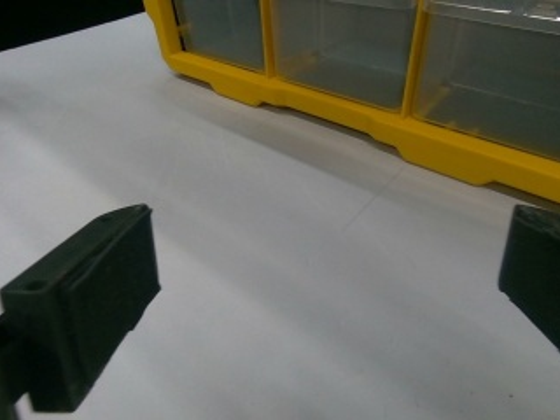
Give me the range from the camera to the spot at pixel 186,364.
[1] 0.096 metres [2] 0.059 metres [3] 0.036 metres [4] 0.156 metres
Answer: 4
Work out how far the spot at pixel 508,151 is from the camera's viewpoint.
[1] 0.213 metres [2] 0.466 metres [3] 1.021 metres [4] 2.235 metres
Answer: 1
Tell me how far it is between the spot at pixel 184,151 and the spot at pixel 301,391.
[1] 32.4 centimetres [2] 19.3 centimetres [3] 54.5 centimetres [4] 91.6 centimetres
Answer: 2
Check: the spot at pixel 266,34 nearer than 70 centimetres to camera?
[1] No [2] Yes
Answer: 2
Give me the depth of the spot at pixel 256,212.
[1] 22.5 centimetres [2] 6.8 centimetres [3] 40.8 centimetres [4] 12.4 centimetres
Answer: 1
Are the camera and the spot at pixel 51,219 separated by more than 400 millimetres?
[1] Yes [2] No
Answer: 2
